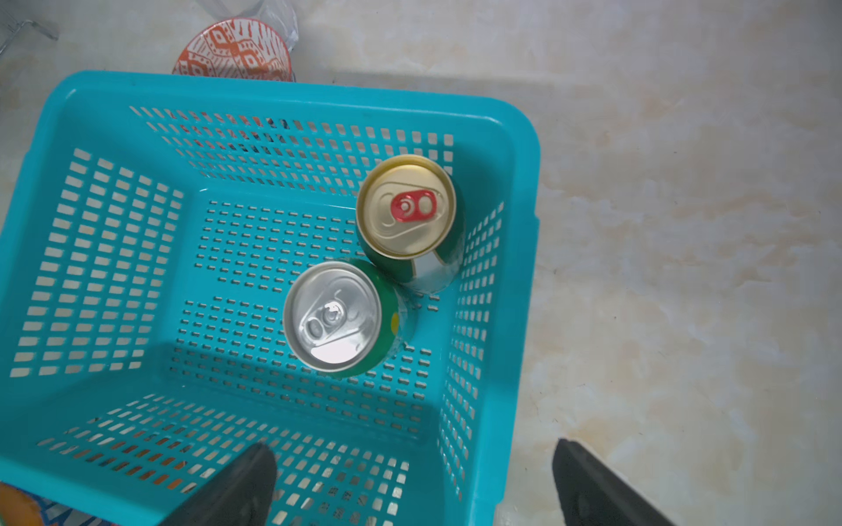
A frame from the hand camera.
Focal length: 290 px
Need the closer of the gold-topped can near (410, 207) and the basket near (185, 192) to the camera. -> gold-topped can
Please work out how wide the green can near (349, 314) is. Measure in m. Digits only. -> 0.065
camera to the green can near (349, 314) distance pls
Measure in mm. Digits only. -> 154
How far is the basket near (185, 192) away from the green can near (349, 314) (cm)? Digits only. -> 25.7
